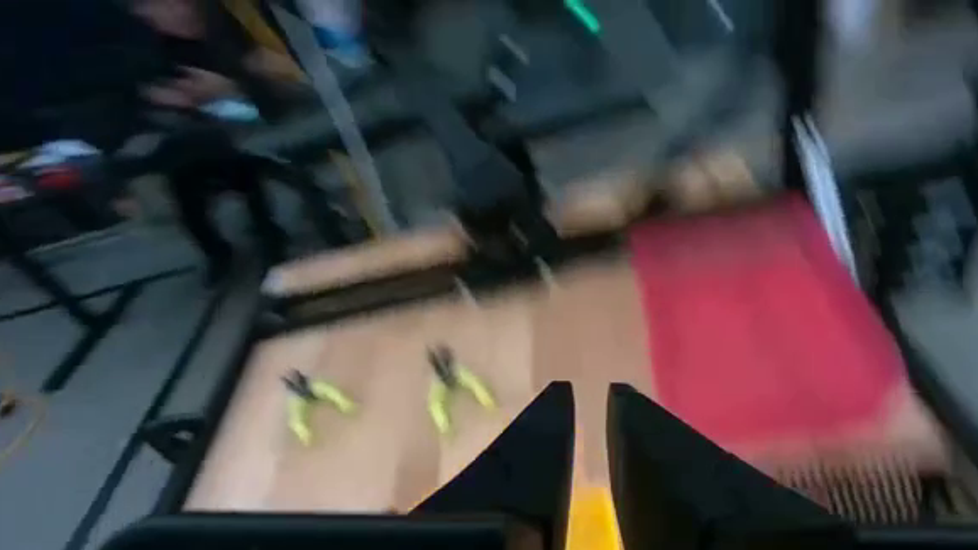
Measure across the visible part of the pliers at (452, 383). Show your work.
True span ≈ 5.3 cm
Endpoints: (428, 397), (472, 373)
Span in pixels = √((472 − 428)² + (397 − 373)²) = 50 px
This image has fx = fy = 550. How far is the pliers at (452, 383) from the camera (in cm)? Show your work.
Depth = focal length × true span ÷ span in pixels = 550 × 5.3 ÷ 50 = 58.3 cm
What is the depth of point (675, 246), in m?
0.652
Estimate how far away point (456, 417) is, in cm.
57.3
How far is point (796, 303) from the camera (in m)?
0.560
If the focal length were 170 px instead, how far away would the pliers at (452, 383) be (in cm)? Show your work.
Depth = focal length × true span ÷ span in pixels = 170 × 5.3 ÷ 50 = 18.0 cm
